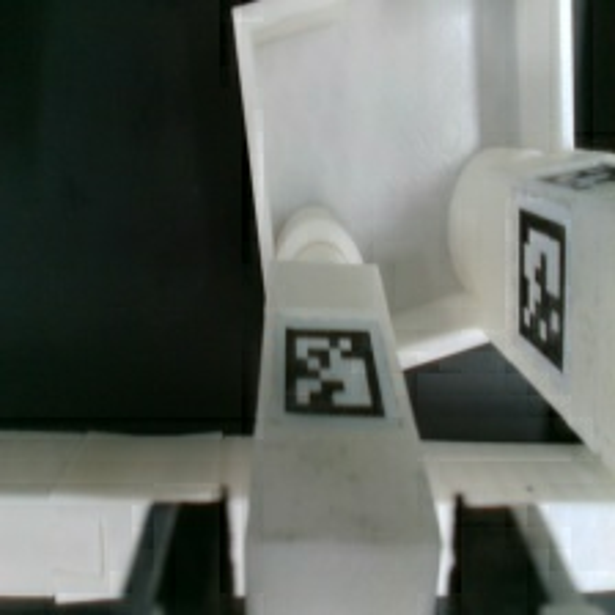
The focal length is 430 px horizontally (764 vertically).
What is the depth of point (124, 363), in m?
0.164
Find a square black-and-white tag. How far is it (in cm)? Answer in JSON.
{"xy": [330, 372], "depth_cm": 9.0}
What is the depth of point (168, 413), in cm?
16.7
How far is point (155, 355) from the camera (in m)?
0.164
